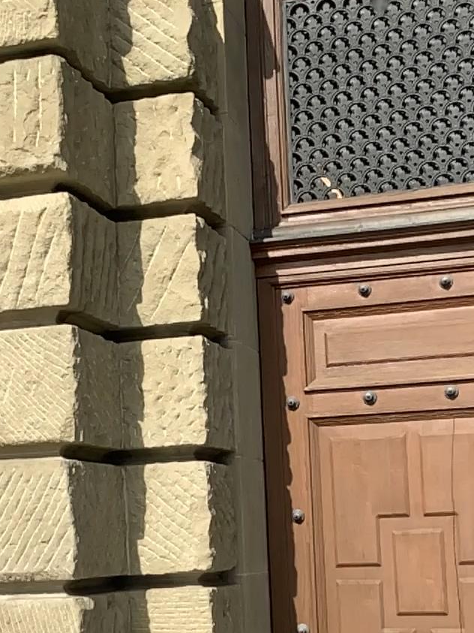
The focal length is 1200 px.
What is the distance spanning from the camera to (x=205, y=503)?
481 cm

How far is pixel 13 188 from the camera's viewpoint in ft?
15.2

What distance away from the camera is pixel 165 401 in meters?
4.77

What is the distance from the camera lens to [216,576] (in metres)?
4.85

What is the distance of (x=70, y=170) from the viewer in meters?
4.81

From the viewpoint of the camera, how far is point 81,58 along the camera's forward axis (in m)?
4.89

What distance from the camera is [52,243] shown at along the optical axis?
4.66m
